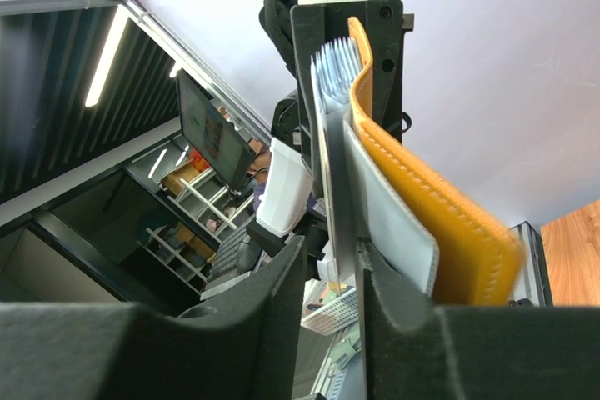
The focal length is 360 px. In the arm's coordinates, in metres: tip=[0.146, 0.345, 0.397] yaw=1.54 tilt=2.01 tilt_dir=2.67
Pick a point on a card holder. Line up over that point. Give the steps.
Card holder: at (481, 262)
Going straight down, the gripper lands: below the image
Offset right in the image ≈ 0.042 m
Offset up in the image ≈ -0.063 m (as if seen from straight overhead; perspective puts the point's pixel above the landing spot)
Image right, in the arm's axes = (cos(yaw), sin(yaw)) = (cos(1.54), sin(1.54)) = (0.031, 1.000)
Image up, in the arm's axes = (-sin(yaw), cos(yaw)) = (-1.000, 0.031)
Move = offset right × image right + offset up × image up = 0.042 × (0.031, 1.000) + (-0.063) × (-1.000, 0.031) = (0.064, 0.040) m
Target = tip + move = (0.146, 0.345) + (0.064, 0.040) = (0.210, 0.385) m
Length of the move = √(0.064² + 0.040²) = 0.075 m
Already lined up (within 0.02 m)? 0.075 ≥ 0.02, so no
